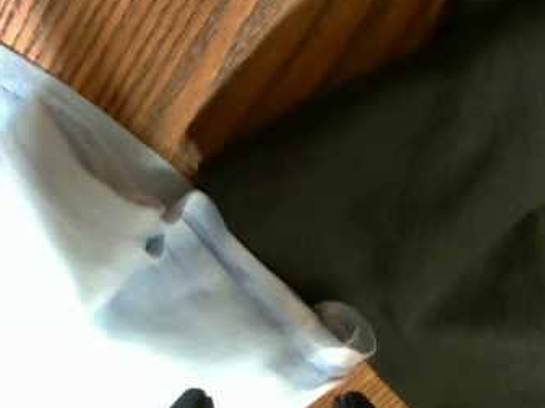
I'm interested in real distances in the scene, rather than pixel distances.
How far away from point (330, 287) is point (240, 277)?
0.028m

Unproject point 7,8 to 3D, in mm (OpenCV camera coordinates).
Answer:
(-59, -43, 118)

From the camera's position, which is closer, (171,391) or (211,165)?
(211,165)

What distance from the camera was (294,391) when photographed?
0.167 metres

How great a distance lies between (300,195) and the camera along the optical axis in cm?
13.4

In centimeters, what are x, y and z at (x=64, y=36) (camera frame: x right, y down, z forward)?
(-4.8, -3.9, 12.2)

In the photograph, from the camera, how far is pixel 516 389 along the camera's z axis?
184mm

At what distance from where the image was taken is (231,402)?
172 millimetres

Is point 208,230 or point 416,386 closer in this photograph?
point 208,230

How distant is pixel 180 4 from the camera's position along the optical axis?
124mm

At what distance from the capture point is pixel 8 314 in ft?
0.502

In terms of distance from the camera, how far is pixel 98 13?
122mm

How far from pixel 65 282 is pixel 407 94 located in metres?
0.104

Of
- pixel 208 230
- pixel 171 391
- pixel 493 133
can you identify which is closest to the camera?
pixel 493 133

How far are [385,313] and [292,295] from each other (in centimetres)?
3.4

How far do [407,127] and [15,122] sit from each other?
94 millimetres

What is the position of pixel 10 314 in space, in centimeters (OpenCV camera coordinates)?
(-7.7, 3.3, 15.3)

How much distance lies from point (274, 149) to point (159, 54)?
3.6 centimetres

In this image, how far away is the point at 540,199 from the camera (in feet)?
0.462

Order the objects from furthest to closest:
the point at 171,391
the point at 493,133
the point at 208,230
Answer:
1. the point at 171,391
2. the point at 208,230
3. the point at 493,133

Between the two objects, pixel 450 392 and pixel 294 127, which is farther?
pixel 450 392

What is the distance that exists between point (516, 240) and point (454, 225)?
0.031 meters

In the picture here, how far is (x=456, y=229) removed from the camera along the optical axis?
0.142 m
